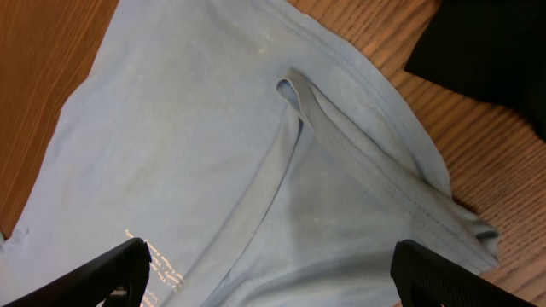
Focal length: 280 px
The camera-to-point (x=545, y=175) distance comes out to 0.158 meters.
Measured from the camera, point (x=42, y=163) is 0.317 meters away.
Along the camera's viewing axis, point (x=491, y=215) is 0.169 meters out.
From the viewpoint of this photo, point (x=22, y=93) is 0.311 meters away.
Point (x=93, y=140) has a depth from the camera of 0.281 meters.
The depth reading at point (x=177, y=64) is 0.233 meters.
